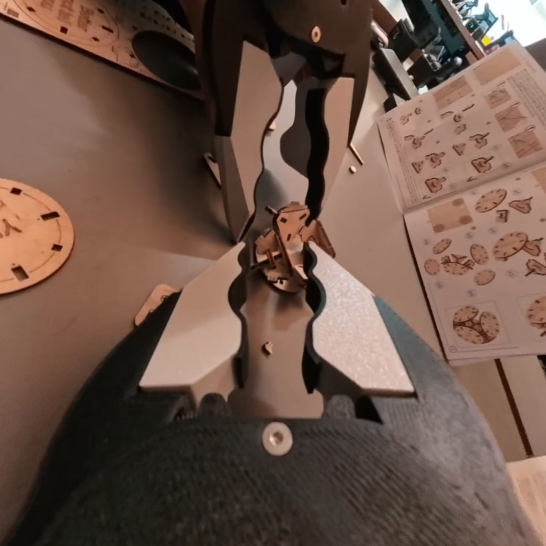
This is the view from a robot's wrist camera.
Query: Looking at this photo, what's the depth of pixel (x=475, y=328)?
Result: 246 millimeters
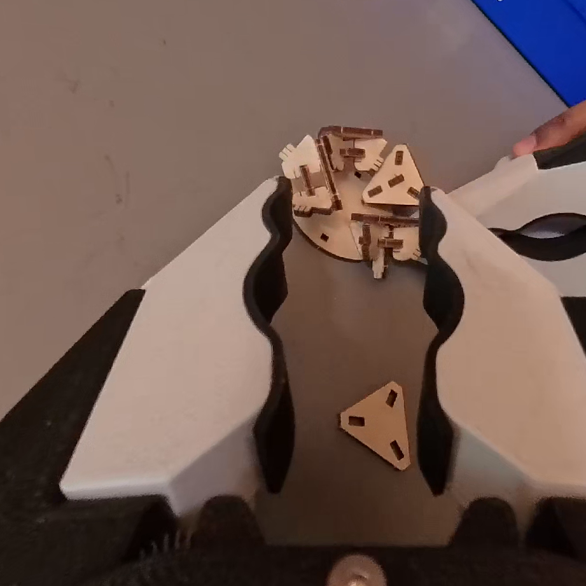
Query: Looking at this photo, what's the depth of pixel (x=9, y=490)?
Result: 71 millimeters
